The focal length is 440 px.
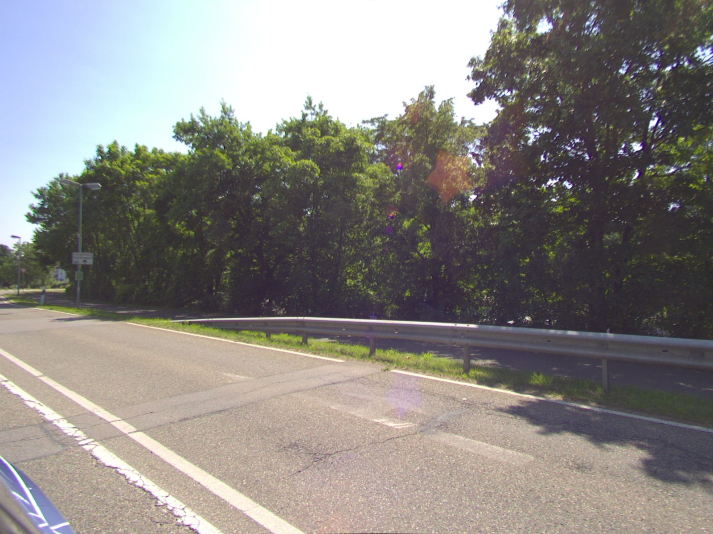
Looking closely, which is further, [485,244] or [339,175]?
[339,175]

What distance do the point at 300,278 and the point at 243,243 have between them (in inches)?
154

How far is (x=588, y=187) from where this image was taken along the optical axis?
11.3 meters

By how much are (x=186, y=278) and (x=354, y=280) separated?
10847 millimetres

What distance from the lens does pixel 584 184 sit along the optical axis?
11.2m

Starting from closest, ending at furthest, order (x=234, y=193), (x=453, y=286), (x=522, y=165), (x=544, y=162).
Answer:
(x=544, y=162), (x=522, y=165), (x=453, y=286), (x=234, y=193)

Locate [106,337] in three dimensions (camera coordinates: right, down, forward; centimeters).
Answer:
(-569, 157, 1042)

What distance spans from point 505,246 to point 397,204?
405 centimetres

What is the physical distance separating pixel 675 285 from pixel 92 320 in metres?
16.4

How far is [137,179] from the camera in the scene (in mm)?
31001

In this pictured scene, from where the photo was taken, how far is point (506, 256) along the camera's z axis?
12.0 meters

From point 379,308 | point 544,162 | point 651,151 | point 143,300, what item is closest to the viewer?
point 651,151

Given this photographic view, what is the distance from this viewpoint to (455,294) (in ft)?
47.5

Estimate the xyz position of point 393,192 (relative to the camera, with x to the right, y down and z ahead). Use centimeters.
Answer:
(121, -238, 1450)

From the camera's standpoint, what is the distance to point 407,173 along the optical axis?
46.9 feet

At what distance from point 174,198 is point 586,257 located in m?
18.4

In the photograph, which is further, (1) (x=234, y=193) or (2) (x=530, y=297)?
(1) (x=234, y=193)

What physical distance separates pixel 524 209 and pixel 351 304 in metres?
7.74

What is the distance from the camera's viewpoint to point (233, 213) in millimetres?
21544

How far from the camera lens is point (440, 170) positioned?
13.5m

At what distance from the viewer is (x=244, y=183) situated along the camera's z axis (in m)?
19.7

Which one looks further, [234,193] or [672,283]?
[234,193]

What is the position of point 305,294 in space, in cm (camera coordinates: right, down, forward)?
(-228, 119, 2010)
